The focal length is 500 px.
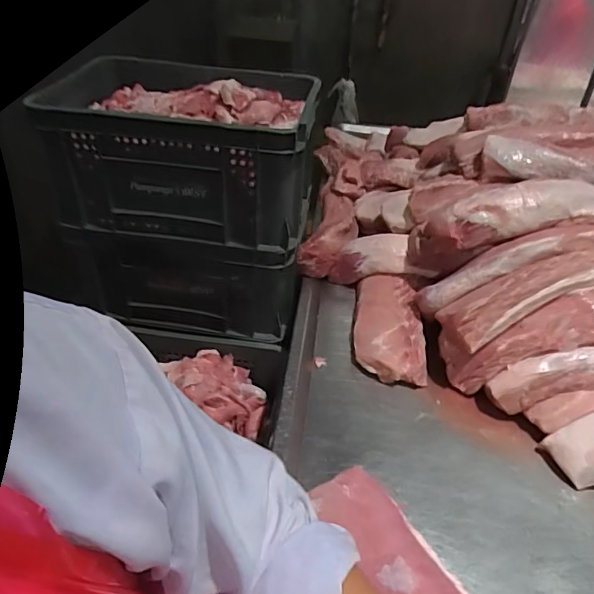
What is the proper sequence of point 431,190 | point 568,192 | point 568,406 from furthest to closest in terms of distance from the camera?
point 431,190, point 568,192, point 568,406

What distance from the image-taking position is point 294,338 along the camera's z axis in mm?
1021

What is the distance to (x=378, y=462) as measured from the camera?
0.811 metres

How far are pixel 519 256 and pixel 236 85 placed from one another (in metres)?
0.613

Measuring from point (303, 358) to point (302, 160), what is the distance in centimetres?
38.1

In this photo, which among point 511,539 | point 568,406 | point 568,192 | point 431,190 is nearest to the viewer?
point 511,539

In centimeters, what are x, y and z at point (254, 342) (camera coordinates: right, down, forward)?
(-9.6, 10.3, 110.8)

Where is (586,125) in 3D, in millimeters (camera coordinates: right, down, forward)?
(670, -396, 1152)

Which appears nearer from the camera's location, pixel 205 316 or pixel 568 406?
pixel 568 406

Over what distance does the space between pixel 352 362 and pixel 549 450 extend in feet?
1.213

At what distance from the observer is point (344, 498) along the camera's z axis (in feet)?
2.341

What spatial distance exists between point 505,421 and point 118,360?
0.802 m

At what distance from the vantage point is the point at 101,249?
1.016 m

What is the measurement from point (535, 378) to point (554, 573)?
0.305 metres

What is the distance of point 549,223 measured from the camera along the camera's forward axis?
0.976 meters

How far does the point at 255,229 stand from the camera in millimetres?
952

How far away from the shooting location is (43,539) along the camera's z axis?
23.6cm

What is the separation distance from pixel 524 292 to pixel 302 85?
23.25 inches

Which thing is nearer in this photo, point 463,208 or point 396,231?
point 463,208

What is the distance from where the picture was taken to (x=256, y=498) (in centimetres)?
38.5

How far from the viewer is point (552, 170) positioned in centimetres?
101.9

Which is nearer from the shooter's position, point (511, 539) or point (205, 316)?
point (511, 539)

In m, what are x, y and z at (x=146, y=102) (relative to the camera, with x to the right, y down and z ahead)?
(-0.294, -0.380, 0.970)
